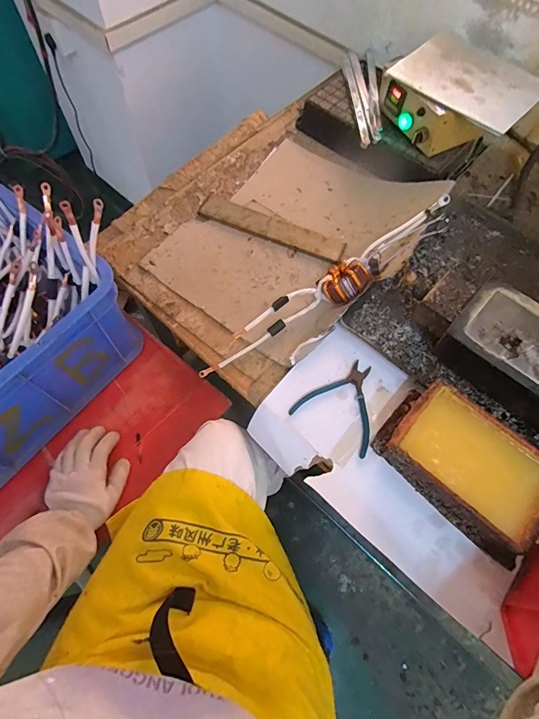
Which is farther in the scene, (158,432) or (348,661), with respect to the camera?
(348,661)

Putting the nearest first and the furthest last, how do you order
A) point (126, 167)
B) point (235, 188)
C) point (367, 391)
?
point (367, 391), point (235, 188), point (126, 167)

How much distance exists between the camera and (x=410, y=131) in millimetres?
781

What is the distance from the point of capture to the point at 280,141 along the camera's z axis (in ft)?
2.919

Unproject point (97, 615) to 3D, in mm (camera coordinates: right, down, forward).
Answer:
(-203, 303, 462)

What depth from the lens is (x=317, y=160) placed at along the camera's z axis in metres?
0.881

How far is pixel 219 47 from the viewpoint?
1265mm

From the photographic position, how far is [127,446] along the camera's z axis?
2.100ft

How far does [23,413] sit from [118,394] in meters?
0.146

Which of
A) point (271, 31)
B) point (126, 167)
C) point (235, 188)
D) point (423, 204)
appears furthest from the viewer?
point (126, 167)

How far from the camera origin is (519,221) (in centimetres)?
78.1

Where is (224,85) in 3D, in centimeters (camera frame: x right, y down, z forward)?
(-16.2, -99.2, 141.4)

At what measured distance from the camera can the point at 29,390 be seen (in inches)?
21.08

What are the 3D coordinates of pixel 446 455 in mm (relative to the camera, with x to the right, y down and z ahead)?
(238, 130, 526)

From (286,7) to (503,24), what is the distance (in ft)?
2.078

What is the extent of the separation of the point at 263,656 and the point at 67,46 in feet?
5.034

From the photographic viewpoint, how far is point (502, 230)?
30.01 inches

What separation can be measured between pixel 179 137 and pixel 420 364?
142.8 cm

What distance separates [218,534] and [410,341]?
1.386ft

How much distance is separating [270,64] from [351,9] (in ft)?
1.898

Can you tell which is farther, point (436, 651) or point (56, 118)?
point (56, 118)

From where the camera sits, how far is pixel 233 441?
60.6cm
